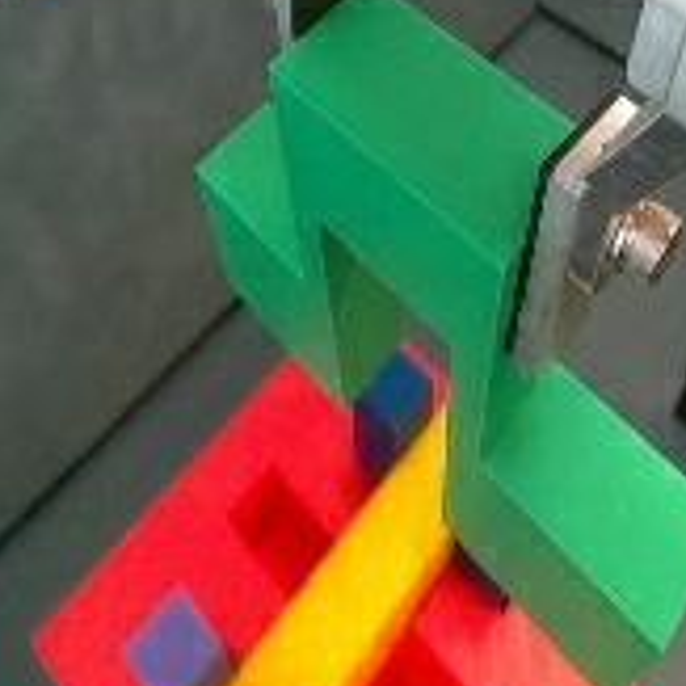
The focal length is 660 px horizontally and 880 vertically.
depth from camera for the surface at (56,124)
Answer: 429 millimeters
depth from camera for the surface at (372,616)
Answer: 300 millimeters
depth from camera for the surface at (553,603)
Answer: 178 millimeters
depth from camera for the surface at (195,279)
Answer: 475 millimeters
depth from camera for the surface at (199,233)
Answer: 476 millimeters
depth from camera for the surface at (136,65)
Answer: 453 millimeters
